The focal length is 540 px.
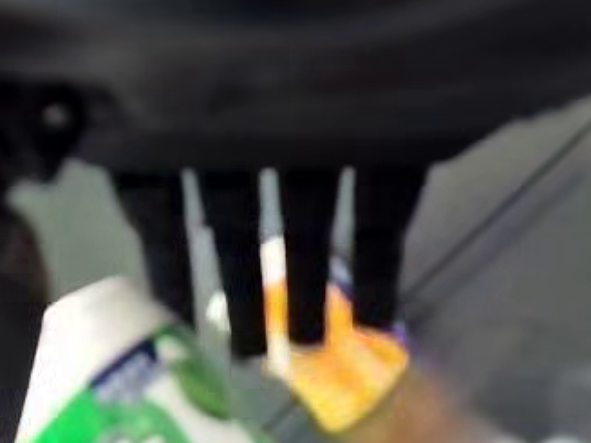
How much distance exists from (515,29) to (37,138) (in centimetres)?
5.4

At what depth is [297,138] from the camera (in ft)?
0.227

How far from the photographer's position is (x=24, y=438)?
0.091m

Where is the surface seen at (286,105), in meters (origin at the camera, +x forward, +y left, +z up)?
(0.063, 0.001, 0.013)

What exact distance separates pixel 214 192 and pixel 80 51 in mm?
64

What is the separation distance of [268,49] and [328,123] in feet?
0.043

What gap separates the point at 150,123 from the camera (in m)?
0.066

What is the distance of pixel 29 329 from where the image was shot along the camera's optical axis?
0.077m

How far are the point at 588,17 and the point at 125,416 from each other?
0.093m

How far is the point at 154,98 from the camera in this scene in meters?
0.062

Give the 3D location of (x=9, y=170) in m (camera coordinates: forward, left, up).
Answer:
(0.071, 0.037, 0.006)

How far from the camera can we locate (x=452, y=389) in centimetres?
14.4

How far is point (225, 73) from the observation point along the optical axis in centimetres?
5.9

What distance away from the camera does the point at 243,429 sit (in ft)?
0.347

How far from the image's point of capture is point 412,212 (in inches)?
4.68

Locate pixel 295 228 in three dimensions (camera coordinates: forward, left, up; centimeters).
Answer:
(13.3, 0.0, -0.2)

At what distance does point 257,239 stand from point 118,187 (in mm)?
38
